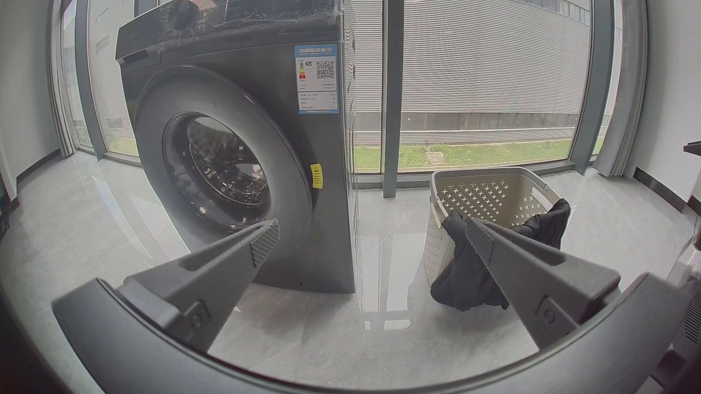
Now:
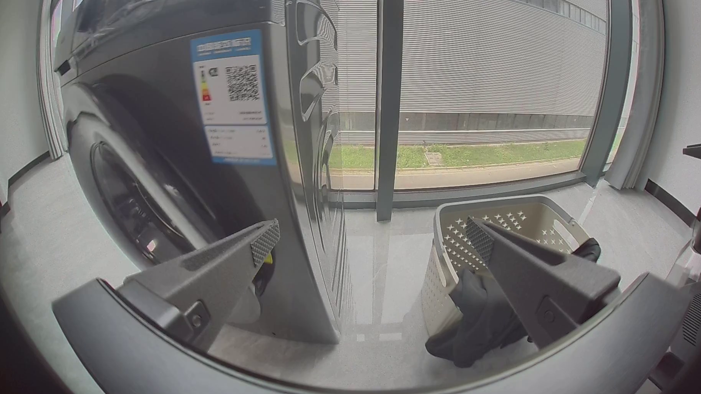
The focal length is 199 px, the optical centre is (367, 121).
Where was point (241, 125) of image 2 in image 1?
[321, 92]
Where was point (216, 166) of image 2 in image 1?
[301, 116]
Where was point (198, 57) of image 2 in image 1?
[299, 55]
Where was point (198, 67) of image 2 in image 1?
[298, 60]
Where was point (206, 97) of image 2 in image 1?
[302, 76]
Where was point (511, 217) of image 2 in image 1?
[495, 186]
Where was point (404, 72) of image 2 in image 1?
[407, 74]
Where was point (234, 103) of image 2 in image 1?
[319, 80]
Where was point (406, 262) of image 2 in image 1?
[409, 230]
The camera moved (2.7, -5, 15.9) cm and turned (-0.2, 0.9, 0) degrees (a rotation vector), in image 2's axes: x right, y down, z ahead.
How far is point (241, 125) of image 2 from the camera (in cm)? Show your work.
In image 1: (321, 92)
Lens distortion: too large to triangulate
Depth ≈ 14.9 cm
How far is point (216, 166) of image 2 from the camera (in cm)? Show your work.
In image 1: (301, 116)
Lens distortion: too large to triangulate
Depth ≈ 16.1 cm
